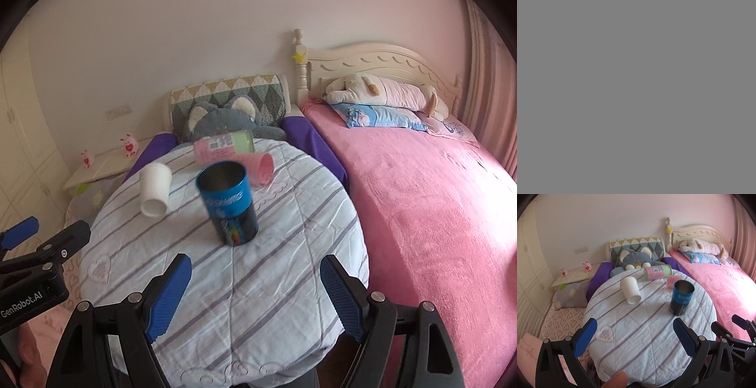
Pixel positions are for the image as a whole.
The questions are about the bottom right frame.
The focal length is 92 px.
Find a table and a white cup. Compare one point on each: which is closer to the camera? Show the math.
Table: pixel (644, 343), depth ≈ 23.6 cm
White cup: pixel (630, 291), depth ≈ 33.5 cm
Compare the depths: 23.6 < 33.5
Answer: table
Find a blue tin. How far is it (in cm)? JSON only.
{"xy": [681, 298], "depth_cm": 23.7}
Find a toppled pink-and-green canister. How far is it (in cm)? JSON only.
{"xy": [657, 272], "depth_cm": 42.1}
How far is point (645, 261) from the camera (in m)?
0.97
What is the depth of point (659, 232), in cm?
104.9
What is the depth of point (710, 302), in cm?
30.7
